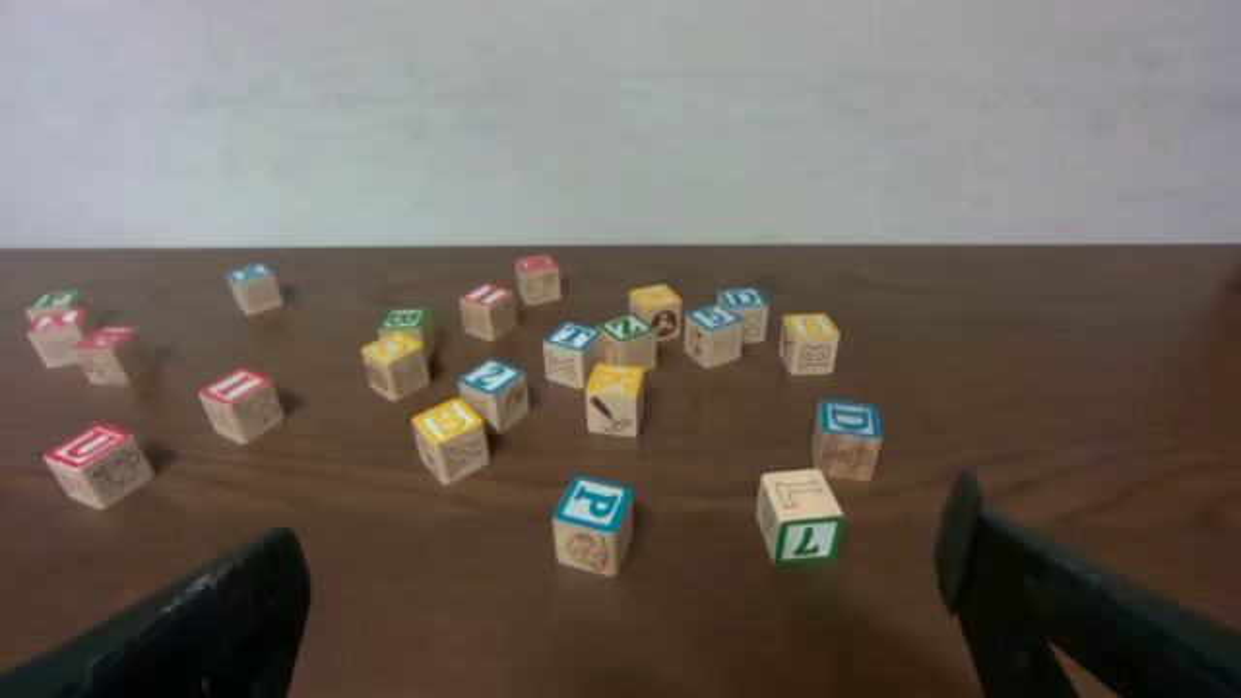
How wide is the yellow-topped cube at x=613, y=388, so I know how far to open the claw (meters)?
=> About 0.033m, judging by the image.
Give me the depth of the yellow-topped cube at x=613, y=388. [meters]
=> 0.367m.
For my depth test, please say which of the block at x=592, y=520 and the yellow-faced cube at x=450, y=433 is the farther object.
=> the yellow-faced cube
